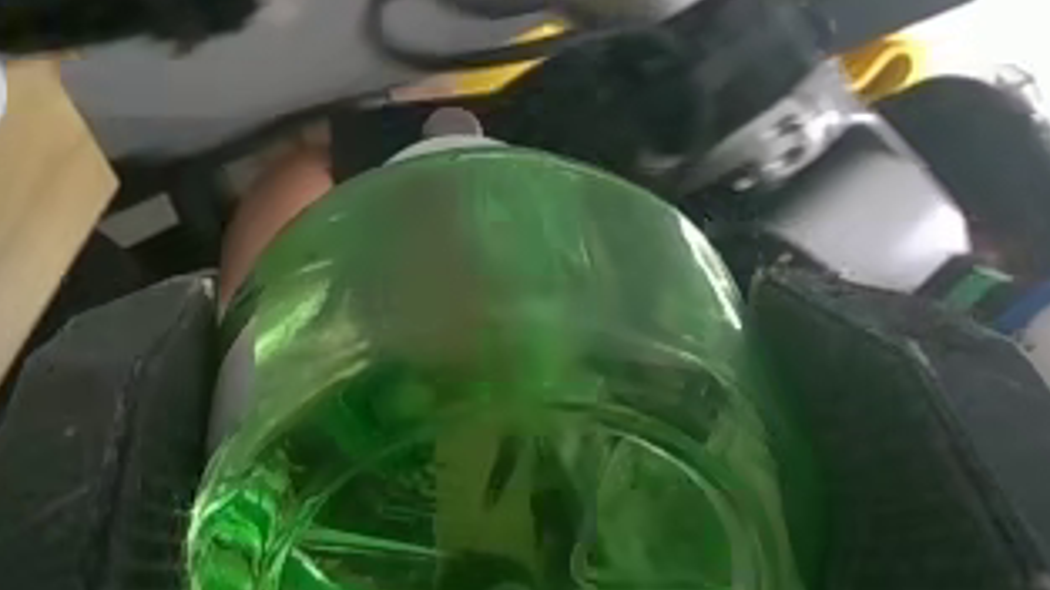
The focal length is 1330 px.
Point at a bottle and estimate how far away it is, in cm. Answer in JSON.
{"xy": [491, 558], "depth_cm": 8.6}
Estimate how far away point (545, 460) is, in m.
0.08
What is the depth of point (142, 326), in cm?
8.9
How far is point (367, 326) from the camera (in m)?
0.08
